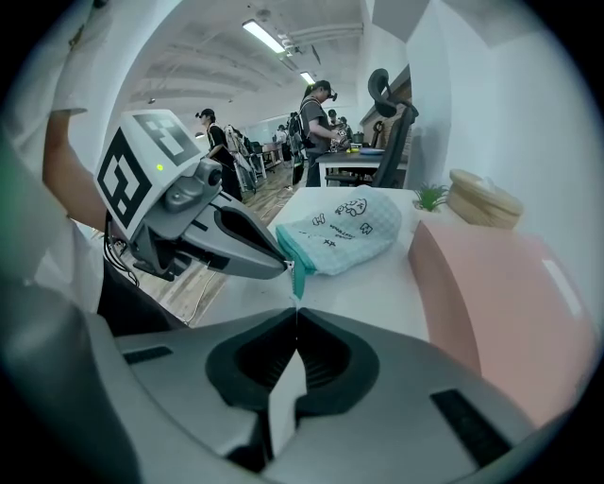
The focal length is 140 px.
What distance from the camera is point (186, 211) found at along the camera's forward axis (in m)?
0.099

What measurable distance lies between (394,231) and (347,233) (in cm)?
7.2

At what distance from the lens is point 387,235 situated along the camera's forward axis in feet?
0.626

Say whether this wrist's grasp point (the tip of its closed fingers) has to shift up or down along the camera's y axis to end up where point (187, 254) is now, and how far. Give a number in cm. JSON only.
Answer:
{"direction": "up", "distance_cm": 3.9}

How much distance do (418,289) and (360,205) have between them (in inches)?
5.25

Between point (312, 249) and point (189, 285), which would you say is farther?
point (189, 285)

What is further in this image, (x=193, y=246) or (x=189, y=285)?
(x=189, y=285)

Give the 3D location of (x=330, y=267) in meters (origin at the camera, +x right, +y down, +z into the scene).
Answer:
(0.035, 0.035, 0.165)

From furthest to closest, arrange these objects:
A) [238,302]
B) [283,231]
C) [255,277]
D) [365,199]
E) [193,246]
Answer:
[283,231] > [365,199] > [238,302] > [255,277] > [193,246]

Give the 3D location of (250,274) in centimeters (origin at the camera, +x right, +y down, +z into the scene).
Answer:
(-5.0, 3.5, 13.2)

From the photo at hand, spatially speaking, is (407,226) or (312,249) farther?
(407,226)

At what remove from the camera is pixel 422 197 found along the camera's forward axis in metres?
0.195

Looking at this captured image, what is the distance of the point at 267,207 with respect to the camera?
2315 millimetres

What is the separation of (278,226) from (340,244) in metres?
0.105

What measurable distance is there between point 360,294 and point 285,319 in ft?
0.331

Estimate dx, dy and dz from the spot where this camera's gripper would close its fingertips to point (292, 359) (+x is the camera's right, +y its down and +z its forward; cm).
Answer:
(-0.3, 7.1, 1.4)

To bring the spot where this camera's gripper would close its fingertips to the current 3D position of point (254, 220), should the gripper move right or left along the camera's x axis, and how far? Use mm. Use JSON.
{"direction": "left", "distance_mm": 48}

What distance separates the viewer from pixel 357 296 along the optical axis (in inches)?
5.87

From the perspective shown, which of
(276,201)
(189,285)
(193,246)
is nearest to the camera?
(193,246)

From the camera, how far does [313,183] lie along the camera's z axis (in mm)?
1455

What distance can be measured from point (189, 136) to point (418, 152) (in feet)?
2.810

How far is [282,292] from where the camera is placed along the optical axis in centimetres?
16.5

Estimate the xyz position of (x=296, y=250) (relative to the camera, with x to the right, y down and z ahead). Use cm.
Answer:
(-0.6, 1.5, 17.8)

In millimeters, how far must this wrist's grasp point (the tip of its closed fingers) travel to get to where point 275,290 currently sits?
68

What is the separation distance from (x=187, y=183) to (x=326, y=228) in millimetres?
185

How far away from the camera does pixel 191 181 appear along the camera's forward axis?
0.103m

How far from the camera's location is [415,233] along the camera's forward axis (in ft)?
0.515
